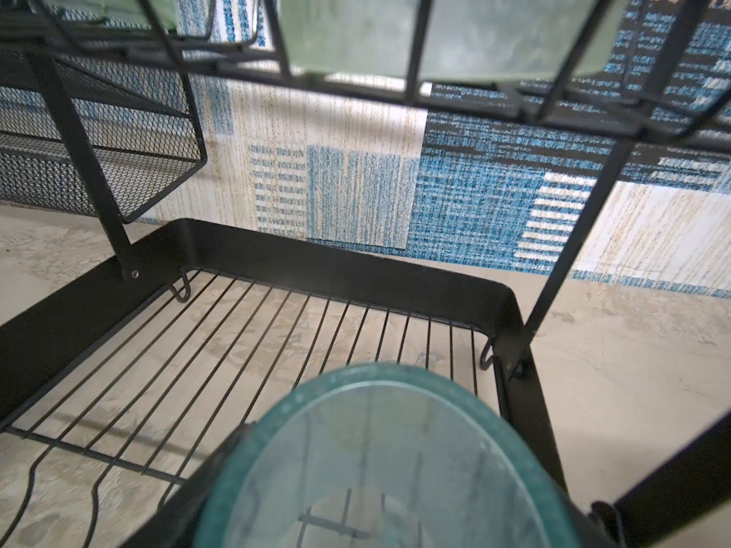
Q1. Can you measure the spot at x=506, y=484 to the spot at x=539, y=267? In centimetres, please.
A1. 39.3 cm.

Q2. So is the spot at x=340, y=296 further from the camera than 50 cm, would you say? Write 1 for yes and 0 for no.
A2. 0

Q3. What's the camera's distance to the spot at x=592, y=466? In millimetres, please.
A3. 204 mm.

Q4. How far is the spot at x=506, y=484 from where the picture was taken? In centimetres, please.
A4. 6.8 cm.

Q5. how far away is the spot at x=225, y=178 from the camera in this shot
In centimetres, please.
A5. 37.9 cm.

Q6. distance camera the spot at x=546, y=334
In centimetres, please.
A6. 29.3 cm.

